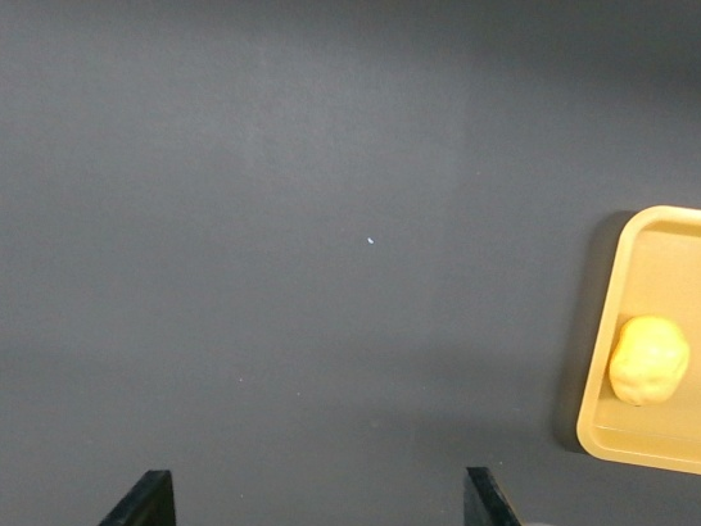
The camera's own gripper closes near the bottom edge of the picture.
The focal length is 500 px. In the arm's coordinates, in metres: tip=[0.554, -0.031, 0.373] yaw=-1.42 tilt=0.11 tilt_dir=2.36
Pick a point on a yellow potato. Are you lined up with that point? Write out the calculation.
Yellow potato: pixel (651, 353)
Where the gripper would land: (375, 315)
Offset right in the image ≈ 0.267 m
Offset up in the image ≈ -0.028 m
Image right, in the arm's axes = (cos(yaw), sin(yaw)) = (cos(-1.42), sin(-1.42)) = (0.150, -0.989)
Image up, in the arm's axes = (-sin(yaw), cos(yaw)) = (0.989, 0.150)
Move = offset right × image right + offset up × image up = 0.267 × (0.150, -0.989) + (-0.028) × (0.989, 0.150) = (0.012, -0.268) m
Target = tip + move = (0.554, -0.031) + (0.012, -0.268) = (0.566, -0.299) m
Distance to move = √(0.012² + (-0.268)²) = 0.268 m
Lined up (within 0.02 m)? 0.268 ≥ 0.02, so no
